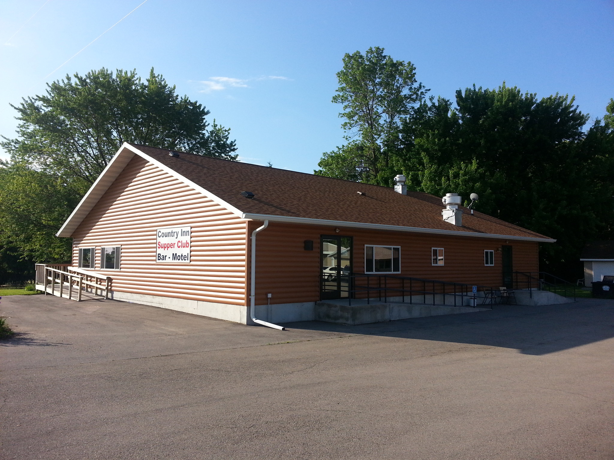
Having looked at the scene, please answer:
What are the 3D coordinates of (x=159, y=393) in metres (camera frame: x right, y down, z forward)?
(-1.98, 2.21, 6.53)

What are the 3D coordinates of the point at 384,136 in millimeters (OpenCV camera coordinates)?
(7041, -8452, 44000)

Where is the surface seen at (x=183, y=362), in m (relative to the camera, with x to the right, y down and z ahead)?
(-2.18, 2.33, 8.55)

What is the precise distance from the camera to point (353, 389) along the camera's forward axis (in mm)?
6902

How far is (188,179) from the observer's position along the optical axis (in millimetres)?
14820

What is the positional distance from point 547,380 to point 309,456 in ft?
16.0

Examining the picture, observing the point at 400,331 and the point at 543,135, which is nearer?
the point at 400,331

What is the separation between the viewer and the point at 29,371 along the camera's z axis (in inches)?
299

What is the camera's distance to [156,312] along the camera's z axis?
51.1 feet

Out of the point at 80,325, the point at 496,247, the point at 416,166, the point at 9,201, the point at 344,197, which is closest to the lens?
the point at 80,325

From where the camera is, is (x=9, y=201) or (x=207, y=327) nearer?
(x=207, y=327)

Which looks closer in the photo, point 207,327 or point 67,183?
point 207,327

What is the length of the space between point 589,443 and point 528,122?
35.7m

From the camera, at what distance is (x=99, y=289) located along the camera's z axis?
65.2 feet

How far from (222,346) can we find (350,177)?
35.1m

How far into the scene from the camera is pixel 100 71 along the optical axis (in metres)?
36.1

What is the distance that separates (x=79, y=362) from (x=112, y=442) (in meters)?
4.11

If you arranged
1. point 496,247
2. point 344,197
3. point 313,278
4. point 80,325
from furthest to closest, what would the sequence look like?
point 496,247
point 344,197
point 313,278
point 80,325

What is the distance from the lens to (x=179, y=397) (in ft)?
21.0

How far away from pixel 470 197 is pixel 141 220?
18.9m

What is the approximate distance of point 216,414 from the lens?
225 inches

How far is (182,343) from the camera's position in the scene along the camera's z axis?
34.1ft

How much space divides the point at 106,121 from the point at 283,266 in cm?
2696
